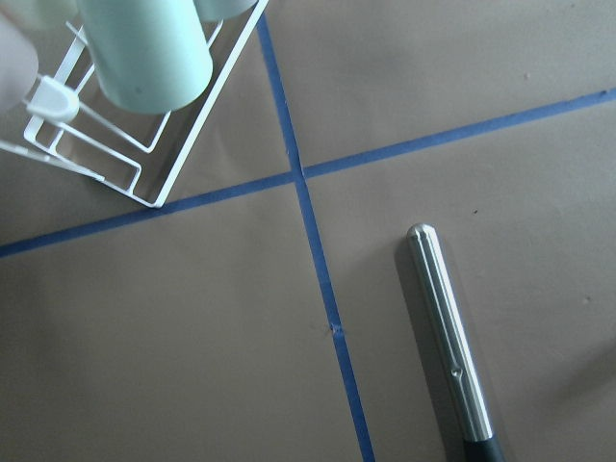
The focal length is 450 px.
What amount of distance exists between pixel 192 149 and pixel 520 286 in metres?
0.30

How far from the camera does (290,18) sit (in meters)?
0.39

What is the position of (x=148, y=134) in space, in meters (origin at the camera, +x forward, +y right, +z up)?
(0.384, -0.137, 0.085)

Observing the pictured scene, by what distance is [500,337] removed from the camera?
0.37 metres

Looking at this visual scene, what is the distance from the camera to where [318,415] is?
371mm

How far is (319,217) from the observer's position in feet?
1.24

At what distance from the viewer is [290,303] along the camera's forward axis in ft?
1.23

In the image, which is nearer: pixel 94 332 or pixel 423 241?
pixel 423 241

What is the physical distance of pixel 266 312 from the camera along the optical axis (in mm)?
376

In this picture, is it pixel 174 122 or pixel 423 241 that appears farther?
pixel 174 122

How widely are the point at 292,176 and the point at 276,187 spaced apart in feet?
0.05

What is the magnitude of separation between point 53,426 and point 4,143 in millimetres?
249

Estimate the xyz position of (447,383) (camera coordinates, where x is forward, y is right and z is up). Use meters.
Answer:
(0.366, 0.113, -0.123)

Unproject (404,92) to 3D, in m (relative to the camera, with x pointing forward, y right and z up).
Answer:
(0.379, 0.081, 0.119)

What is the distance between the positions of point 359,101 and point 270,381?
0.25 meters

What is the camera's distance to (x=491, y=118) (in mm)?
375

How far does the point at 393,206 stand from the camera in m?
0.38

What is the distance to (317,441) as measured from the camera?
370 millimetres

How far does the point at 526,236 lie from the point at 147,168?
1.062ft

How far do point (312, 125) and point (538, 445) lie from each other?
0.32 meters
